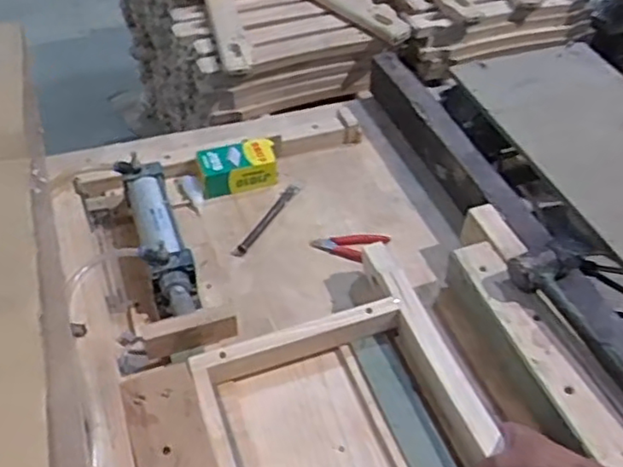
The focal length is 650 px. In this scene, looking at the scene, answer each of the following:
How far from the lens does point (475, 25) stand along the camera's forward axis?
1.49m

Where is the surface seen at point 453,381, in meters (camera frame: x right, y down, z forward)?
(0.167, 0.174, 0.768)

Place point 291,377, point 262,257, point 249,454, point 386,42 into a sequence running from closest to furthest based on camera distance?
point 249,454
point 291,377
point 262,257
point 386,42

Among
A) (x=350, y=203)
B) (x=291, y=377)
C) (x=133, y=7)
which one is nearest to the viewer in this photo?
(x=291, y=377)

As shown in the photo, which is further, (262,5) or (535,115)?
(262,5)

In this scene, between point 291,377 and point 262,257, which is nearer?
point 291,377

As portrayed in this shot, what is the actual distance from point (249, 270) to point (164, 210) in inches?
5.87

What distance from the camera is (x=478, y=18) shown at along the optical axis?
58.19 inches

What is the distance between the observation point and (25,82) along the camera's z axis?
94.6 centimetres

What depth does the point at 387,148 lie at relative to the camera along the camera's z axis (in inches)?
45.27

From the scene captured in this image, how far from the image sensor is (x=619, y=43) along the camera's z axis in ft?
6.23

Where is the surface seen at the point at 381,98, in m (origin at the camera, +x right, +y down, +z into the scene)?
(0.126, -0.245, 1.184)

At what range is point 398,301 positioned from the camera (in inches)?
32.62

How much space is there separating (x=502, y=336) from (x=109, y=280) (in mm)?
536

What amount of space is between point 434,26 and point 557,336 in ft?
2.97

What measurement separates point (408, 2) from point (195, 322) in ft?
3.52

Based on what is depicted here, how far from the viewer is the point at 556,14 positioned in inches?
62.62

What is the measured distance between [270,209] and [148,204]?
0.612 ft

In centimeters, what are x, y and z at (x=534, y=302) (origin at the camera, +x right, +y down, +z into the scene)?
(28.1, 8.7, 82.1)

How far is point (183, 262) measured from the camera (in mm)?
862

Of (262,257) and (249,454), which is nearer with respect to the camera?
(249,454)

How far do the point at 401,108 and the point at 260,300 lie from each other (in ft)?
1.49

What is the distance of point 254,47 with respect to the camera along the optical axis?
56.32 inches
